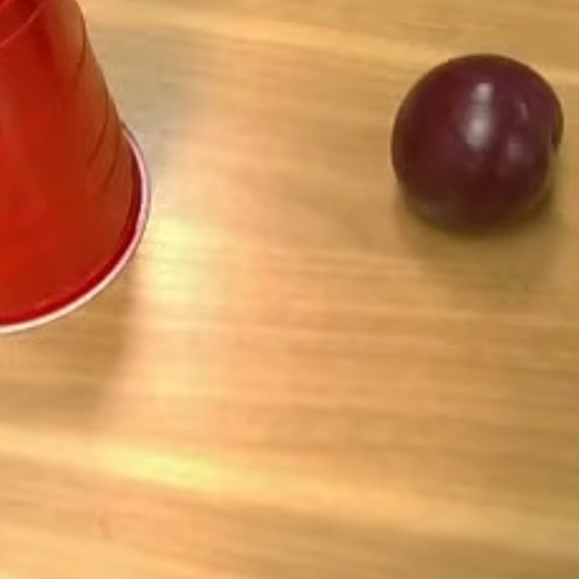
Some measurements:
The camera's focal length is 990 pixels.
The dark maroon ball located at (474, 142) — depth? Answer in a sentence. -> From where the picture was taken, the dark maroon ball located at (474, 142) is about 0.282 m away.
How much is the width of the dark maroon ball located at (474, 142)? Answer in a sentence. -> From the image, the width of the dark maroon ball located at (474, 142) is estimated at 0.049 m.
